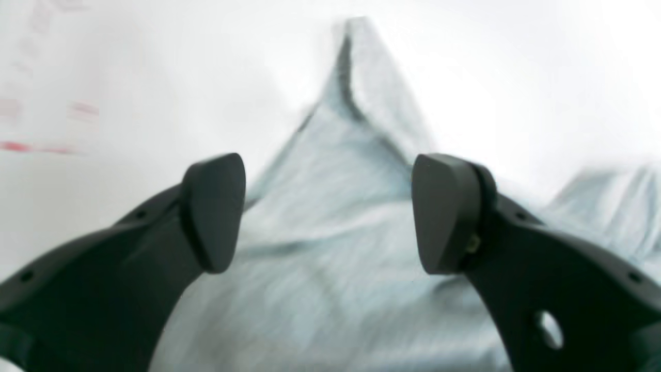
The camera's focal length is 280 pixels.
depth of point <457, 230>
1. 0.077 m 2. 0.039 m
1
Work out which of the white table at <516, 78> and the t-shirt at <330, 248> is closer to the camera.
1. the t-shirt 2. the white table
1
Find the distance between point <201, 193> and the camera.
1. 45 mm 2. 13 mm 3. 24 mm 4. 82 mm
4
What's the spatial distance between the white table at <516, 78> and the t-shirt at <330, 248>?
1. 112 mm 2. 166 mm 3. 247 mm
3
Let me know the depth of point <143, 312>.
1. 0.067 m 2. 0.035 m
1
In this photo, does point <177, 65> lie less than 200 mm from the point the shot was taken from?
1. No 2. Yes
1
